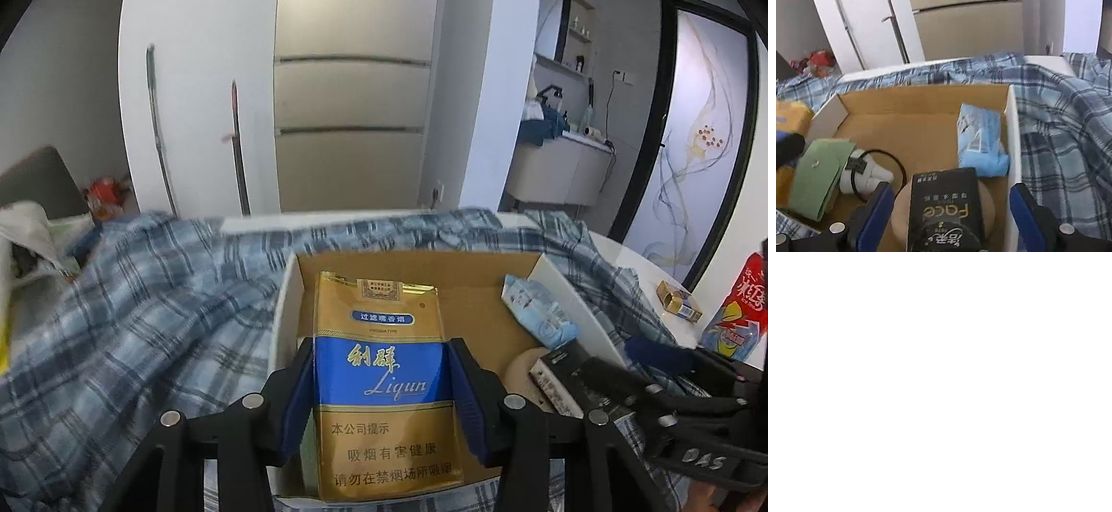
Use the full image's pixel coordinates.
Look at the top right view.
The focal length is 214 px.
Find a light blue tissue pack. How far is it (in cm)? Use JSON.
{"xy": [980, 141], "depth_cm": 17.3}
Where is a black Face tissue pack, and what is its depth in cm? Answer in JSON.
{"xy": [944, 208], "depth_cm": 13.1}
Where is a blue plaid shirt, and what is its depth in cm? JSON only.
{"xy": [1090, 141], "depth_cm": 16.8}
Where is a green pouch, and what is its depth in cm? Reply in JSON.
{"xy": [822, 176], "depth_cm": 17.8}
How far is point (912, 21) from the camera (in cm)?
141.1
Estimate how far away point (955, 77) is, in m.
0.31
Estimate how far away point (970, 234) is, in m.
0.12
